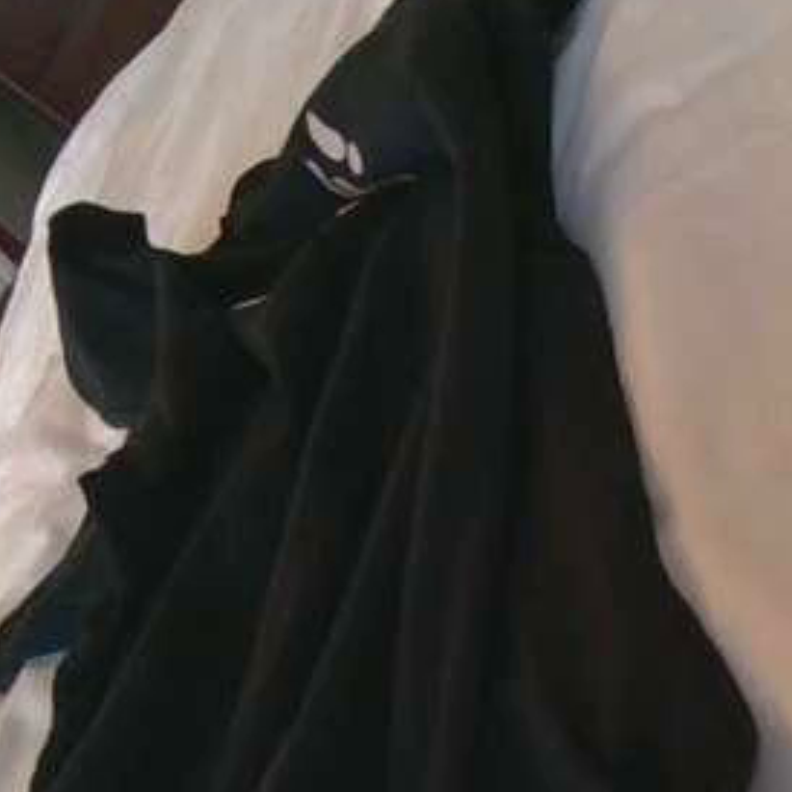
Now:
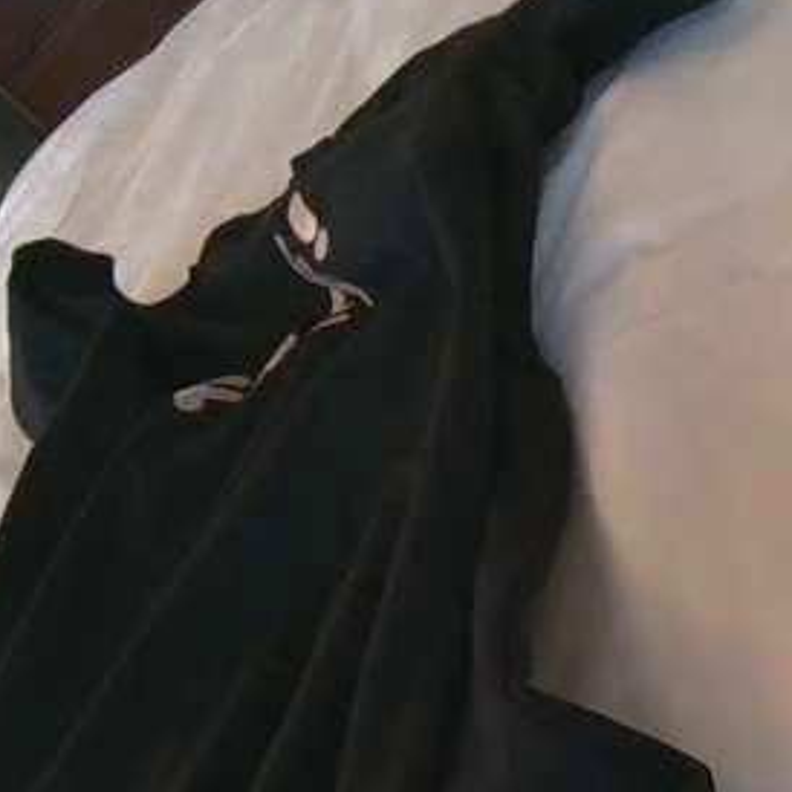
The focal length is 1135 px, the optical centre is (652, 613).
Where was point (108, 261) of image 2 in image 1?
[140, 219]
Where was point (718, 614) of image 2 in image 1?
[762, 450]
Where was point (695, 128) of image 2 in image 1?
out of view
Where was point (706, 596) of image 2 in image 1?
[749, 435]
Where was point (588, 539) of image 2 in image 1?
[628, 402]
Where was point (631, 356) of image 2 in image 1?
[655, 219]
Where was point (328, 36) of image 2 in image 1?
out of view
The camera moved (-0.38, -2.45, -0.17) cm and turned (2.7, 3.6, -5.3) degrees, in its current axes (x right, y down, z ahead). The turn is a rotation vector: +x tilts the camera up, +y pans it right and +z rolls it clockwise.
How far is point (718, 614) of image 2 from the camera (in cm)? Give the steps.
Match in image 1: (762, 450)
Lens distortion: small
With the camera's turn undone = (762, 450) rotated by (-2.7, -3.6, 5.3) degrees = (702, 512)
Parallax in y = 512 - 614 = -102 px
Pixels from centre = 512 - 613 = -101 px
Depth = (focal length * move down - pixels from centre * move ahead) / parallax = (1135 * (-2.45) - (-101) * (-0.17)) / (-102) = (-2780.75 - 17.17) / (-102) = -2797.92 / (-102) = 27.4 cm
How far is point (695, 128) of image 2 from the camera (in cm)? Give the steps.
Match in image 1: out of view, so can't triangulate
Estimated depth: about 39.3 cm
